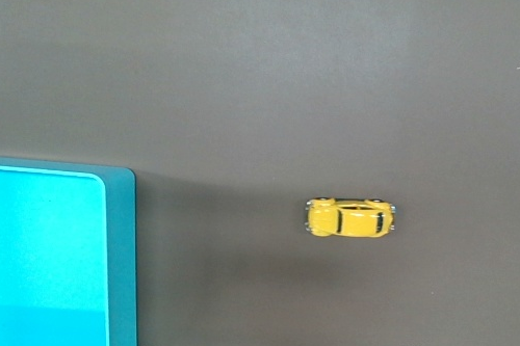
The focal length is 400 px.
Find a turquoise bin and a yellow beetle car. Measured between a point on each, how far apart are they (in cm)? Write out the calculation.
Turquoise bin: pixel (119, 265), depth ≈ 45.9 cm
Yellow beetle car: pixel (352, 218), depth ≈ 45.5 cm
Difference in the image plane ≈ 27.1 cm
Depth difference = 45.9 − 45.5 = 0.4 cm
Total distance = √(difference in the image plane² + depth difference²) = √(27.1² + 0.4²) = 27.1 cm
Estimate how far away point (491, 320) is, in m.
0.561
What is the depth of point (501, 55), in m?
0.482
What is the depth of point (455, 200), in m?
0.520
